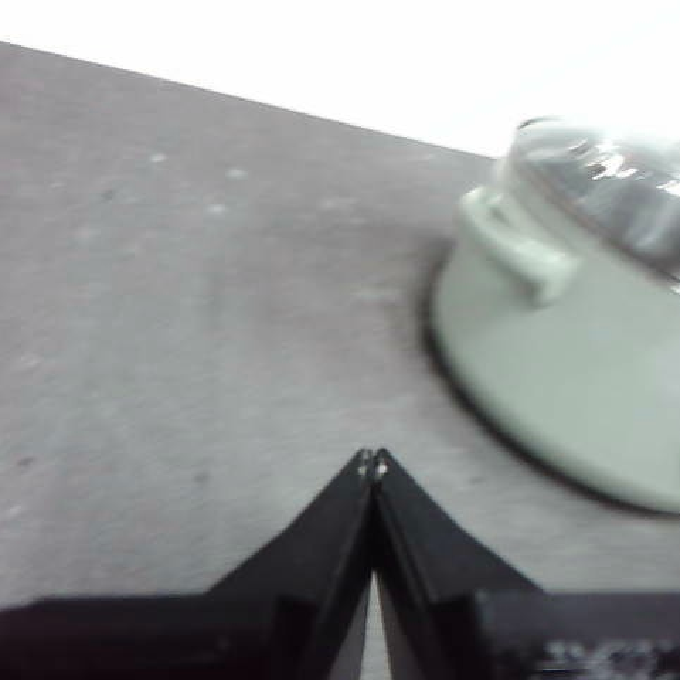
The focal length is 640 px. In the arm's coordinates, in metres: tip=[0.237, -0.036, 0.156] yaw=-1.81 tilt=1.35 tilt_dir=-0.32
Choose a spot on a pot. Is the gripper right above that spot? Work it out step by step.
Pot: at (624, 298)
Going straight down, the gripper lands: below the image
Offset right in the image ~ 0.128 m
Offset up in the image ~ 0.163 m
Image right, in the arm's axes = (cos(yaw), sin(yaw)) = (cos(-1.81), sin(-1.81)) = (-0.237, -0.972)
Image up, in the arm's axes = (-sin(yaw), cos(yaw)) = (0.972, -0.237)
Move = offset right * image right + offset up * image up = 0.128 * (-0.237, -0.972) + 0.163 * (0.972, -0.237) = (0.128, -0.163) m
New position = tip + move = (0.237, -0.036) + (0.128, -0.163) = (0.365, -0.199) m
Distance to move = sqrt(0.128**2 + (-0.163)**2) = 0.207 m
Lined up (within 0.02 m)? 0.207 >= 0.02, so no
